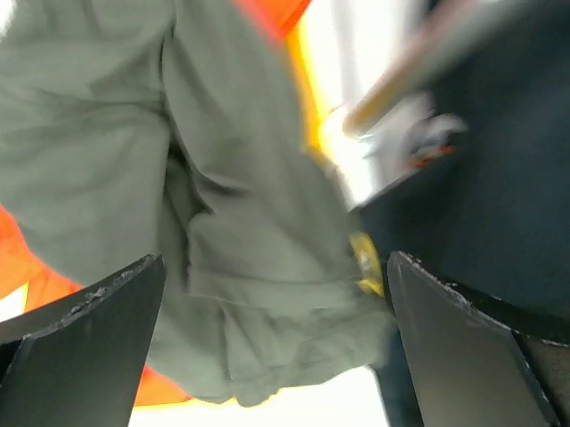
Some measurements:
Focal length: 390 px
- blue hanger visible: 0
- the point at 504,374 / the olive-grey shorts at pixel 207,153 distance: 24 cm
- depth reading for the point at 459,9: 20 cm
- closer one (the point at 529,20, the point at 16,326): the point at 16,326
